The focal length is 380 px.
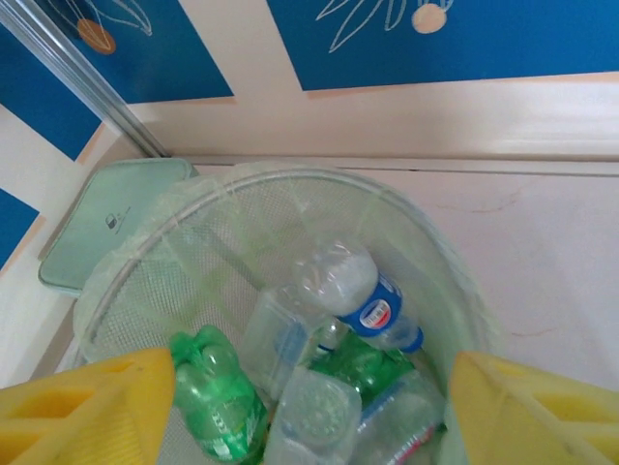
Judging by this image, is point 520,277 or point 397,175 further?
point 397,175

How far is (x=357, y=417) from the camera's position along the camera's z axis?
26.7cm

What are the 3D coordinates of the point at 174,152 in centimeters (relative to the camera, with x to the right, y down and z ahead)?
(-29.3, -17.5, 83.4)

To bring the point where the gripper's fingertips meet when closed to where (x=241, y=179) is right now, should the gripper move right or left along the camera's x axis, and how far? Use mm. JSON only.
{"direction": "left", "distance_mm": 52}

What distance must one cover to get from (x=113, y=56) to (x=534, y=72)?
2.039 feet

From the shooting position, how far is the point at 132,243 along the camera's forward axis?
28.7cm

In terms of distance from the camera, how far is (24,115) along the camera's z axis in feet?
1.969

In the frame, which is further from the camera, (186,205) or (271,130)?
(271,130)

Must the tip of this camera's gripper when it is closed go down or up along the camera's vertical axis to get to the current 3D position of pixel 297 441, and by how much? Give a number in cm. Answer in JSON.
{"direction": "down", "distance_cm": 10.8}

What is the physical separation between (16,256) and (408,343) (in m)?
0.625

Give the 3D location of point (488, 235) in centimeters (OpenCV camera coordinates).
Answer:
(23.9, 0.5, 50.0)

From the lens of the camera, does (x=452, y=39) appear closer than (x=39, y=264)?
Yes

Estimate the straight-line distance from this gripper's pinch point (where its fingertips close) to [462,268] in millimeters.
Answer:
136

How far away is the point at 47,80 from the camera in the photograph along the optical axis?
0.624 meters

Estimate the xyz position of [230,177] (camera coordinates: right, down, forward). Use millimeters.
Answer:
(-59, -42, 292)

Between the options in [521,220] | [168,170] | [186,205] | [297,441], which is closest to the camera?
[297,441]

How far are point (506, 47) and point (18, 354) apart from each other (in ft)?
2.760

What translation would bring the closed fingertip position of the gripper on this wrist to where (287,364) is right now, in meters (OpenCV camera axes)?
(-0.020, 0.088, 0.256)

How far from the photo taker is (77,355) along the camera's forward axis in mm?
256

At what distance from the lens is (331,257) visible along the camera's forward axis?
0.291 m

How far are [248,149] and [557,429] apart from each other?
73.1 cm

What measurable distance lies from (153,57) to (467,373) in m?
0.664

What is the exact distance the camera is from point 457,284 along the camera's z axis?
0.205m

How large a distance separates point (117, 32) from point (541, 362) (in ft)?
2.373

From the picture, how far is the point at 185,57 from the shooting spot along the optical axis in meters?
0.581

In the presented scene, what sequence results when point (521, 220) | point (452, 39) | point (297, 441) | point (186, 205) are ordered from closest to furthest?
point (297, 441) → point (186, 205) → point (452, 39) → point (521, 220)

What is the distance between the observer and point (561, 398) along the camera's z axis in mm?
71
